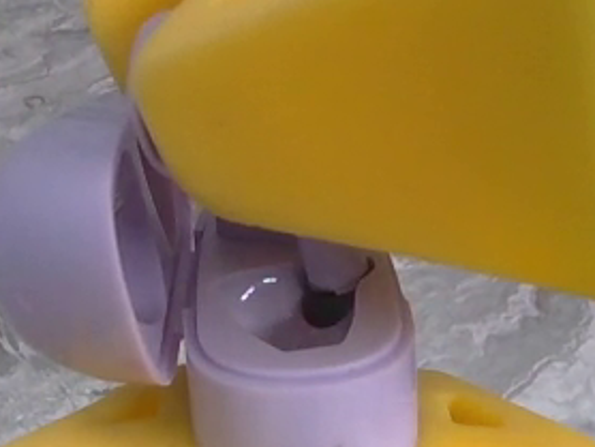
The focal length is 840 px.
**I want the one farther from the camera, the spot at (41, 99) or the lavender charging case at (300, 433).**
The spot at (41, 99)

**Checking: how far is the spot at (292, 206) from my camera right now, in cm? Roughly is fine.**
6 cm

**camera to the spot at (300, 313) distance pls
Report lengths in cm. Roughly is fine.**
8 cm

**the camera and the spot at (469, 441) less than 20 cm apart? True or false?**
True

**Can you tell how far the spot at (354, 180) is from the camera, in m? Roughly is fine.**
0.06 m

